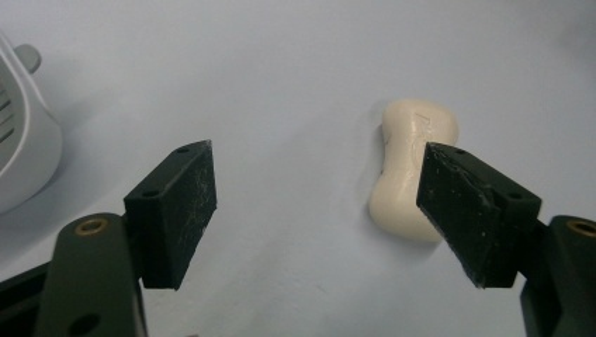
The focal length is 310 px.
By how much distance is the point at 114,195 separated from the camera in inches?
7.43

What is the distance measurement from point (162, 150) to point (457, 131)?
193 mm

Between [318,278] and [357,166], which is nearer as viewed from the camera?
[318,278]

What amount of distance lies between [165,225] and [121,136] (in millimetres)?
160

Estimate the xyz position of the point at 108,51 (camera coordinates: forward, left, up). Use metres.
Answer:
(0.229, 0.143, 0.089)

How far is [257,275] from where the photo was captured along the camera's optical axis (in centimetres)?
17.7

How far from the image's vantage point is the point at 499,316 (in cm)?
18.0

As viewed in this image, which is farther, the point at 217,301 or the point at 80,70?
the point at 80,70

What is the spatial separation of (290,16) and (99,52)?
0.152 m

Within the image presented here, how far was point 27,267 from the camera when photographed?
170 mm

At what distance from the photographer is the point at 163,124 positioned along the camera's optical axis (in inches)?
8.25

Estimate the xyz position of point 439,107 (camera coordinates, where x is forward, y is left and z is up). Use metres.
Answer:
(0.196, -0.091, 0.040)

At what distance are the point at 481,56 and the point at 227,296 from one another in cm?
27.1

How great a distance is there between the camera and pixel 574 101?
0.248 metres

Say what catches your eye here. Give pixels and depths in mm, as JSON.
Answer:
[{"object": "dish", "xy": [21, 148], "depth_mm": 143}]

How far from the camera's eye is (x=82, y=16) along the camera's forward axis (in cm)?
23.9

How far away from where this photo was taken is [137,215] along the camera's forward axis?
0.073 meters

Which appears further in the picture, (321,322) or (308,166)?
(308,166)
